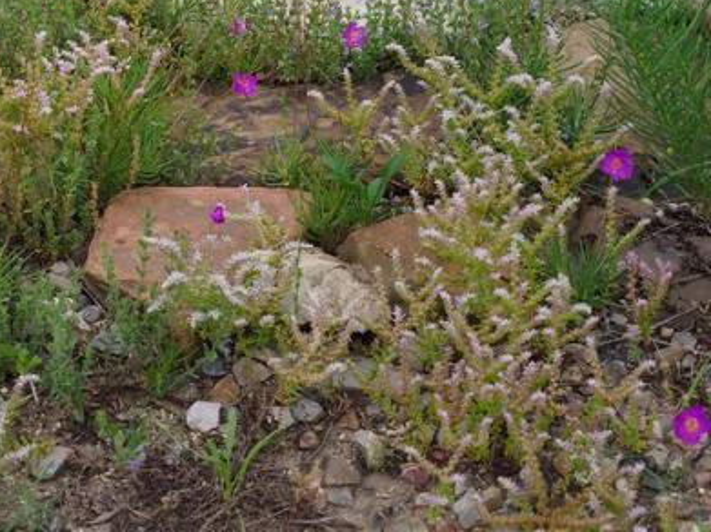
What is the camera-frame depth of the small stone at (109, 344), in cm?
400.8
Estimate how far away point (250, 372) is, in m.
3.963
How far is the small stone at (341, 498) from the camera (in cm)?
364.0
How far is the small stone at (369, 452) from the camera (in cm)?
369.1
